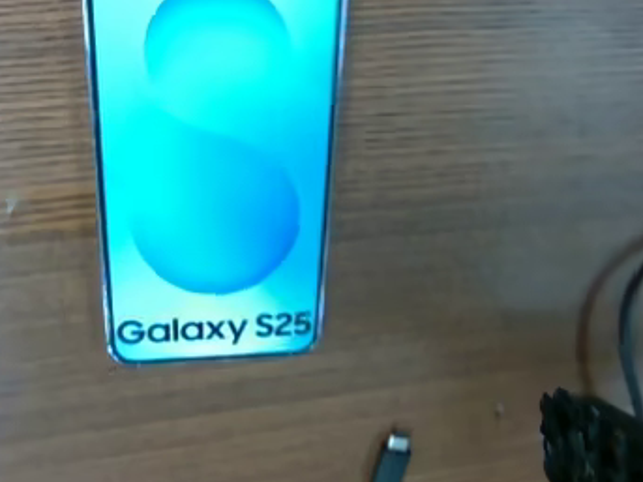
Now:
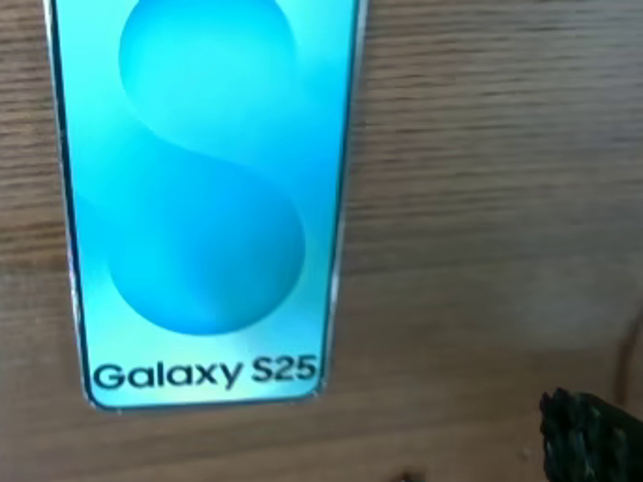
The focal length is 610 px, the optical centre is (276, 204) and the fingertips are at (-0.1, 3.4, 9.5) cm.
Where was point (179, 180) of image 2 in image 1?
[194, 156]
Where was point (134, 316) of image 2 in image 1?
[153, 276]
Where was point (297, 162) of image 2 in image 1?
[292, 140]
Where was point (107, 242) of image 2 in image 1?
[132, 211]
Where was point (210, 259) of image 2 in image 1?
[221, 226]
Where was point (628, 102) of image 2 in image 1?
[571, 89]
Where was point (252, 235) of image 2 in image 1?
[255, 204]
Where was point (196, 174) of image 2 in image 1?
[208, 150]
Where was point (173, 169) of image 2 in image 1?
[189, 147]
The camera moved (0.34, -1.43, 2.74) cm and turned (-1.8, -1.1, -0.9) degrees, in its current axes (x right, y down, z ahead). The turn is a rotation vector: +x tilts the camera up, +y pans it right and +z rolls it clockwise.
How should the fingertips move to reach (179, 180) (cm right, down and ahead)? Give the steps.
Same point in image 1: (194, 156)
Lens distortion: small
Without the rotation = (194, 156) rotated by (1.8, 1.1, 0.9) degrees = (207, 136)
Parallax in y = 136 - 180 = -44 px
Pixels from centre = 136 - 204 = -68 px
Depth = (focal length * move down - pixels from centre * move ahead) / parallax = (610 * (-1.43) - (-68) * 2.74) / (-44) = (-872.3 - (-186.32)) / (-44) = -685.98 / (-44) = 15.6 cm
Right of the camera = (x - centre x) * depth / focal length = (179 - 276) * 15.6 / 610 = -2.5 cm
Down from the camera = (y - centre y) * depth / focal length = (180 - 204) * 15.6 / 610 = -0.6 cm
Offset = (right, down, depth) - fingertips = (-2.5, -0.6, 15.6) - (-0.1, 3.4, 9.5) = (-2.4, -4.0, 6.1) cm
Would the fingertips close on that exact spot? no
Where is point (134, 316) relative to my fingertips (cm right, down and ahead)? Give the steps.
Same point in image 1: (153, 276)
Lens distortion: small
Without the rotation = (153, 276) rotated by (1.8, 1.1, 0.9) degrees = (165, 255)
Parallax in y = 255 - 316 = -61 px
Pixels from centre = 255 - 204 = 51 px
Depth = (focal length * move down - pixels from centre * move ahead) / parallax = (610 * (-1.43) - 51 * 2.74) / (-61) = (-872.3 - 139.74) / (-61) = -1012.04 / (-61) = 16.6 cm
Right of the camera = (x - centre x) * depth / focal length = (134 - 276) * 16.6 / 610 = -3.9 cm
Down from the camera = (y - centre y) * depth / focal length = (316 - 204) * 16.6 / 610 = 3.0 cm
Offset = (right, down, depth) - fingertips = (-3.9, 3.0, 16.6) - (-0.1, 3.4, 9.5) = (-3.8, -0.4, 7.1) cm
Would the fingertips close on that exact spot? no
